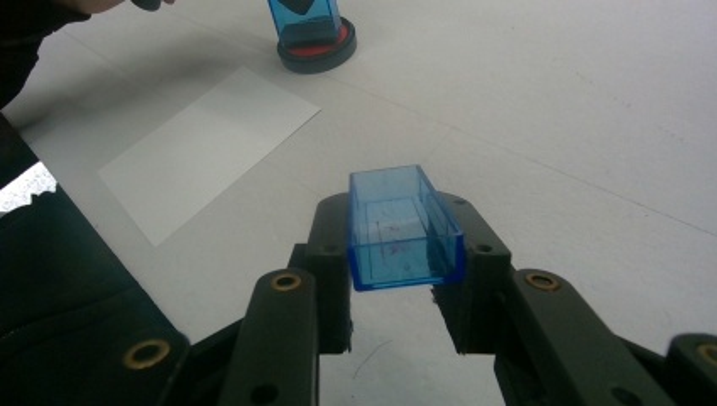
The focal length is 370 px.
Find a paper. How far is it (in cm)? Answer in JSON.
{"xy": [180, 166], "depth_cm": 26.8}
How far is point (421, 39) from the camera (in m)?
0.304
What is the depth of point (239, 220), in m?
0.230
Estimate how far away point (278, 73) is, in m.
0.313
